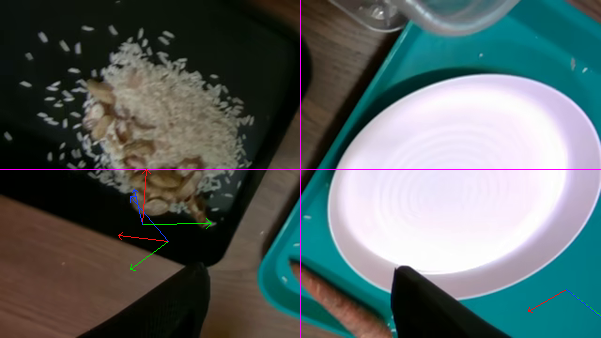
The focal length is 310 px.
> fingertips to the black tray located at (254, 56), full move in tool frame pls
0.030 meters to the left, 0.051 meters up and 0.141 meters forward.
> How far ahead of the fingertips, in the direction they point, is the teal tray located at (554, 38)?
About 0.130 meters.
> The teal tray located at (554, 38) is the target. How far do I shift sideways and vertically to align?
0.155 meters to the right and 0.063 meters up.
